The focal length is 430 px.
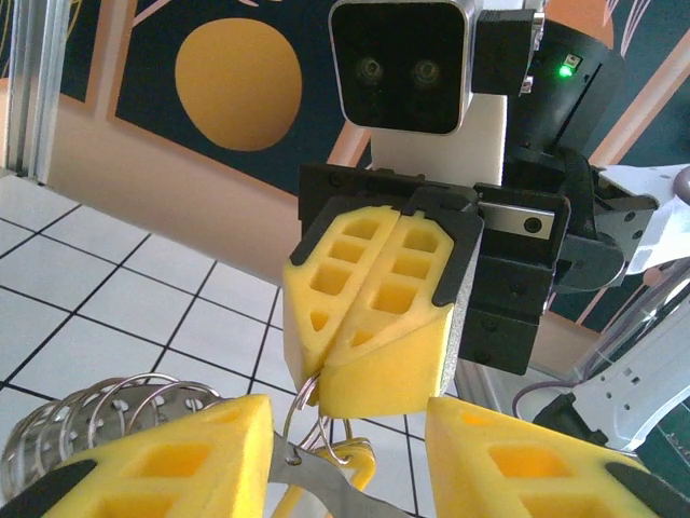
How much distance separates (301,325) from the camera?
0.359 ft

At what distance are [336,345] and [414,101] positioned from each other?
0.084m

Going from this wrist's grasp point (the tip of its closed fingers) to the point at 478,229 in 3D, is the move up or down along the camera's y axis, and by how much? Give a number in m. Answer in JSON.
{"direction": "up", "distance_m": 0.044}

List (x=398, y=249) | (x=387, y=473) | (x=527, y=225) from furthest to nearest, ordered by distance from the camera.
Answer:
(x=387, y=473) → (x=527, y=225) → (x=398, y=249)

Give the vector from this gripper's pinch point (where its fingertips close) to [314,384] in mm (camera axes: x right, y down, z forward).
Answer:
(-8, -5, 9)

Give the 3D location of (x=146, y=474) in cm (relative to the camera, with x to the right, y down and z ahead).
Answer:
(-3.1, 3.4, 6.7)

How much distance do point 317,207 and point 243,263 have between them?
572 mm

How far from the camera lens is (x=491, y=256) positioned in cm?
16.0

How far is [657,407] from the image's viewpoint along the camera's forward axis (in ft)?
1.305

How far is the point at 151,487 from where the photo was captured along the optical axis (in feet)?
0.193

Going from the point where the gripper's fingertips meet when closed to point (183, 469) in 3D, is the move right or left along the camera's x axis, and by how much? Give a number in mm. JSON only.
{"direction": "left", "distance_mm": 29}

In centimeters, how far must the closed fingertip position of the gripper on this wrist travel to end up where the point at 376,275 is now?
4.1

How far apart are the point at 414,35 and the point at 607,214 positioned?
0.558 feet

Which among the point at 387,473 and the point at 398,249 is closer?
the point at 398,249

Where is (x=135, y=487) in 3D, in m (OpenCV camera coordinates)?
(-0.029, 0.031, 0.059)

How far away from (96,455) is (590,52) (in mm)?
227

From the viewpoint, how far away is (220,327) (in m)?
0.524

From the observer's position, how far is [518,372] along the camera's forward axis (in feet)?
0.537

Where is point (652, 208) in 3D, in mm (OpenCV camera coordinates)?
(177, -30, 241)

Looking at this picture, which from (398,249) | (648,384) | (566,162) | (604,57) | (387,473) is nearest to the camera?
(398,249)

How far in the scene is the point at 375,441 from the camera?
19.17 inches

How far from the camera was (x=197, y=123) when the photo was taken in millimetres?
622

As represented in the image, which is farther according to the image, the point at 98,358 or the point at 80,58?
the point at 80,58

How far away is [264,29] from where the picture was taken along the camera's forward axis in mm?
561

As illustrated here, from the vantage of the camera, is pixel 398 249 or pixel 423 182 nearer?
pixel 398 249

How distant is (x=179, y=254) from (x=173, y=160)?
0.497ft

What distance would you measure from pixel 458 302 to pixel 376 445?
418 mm
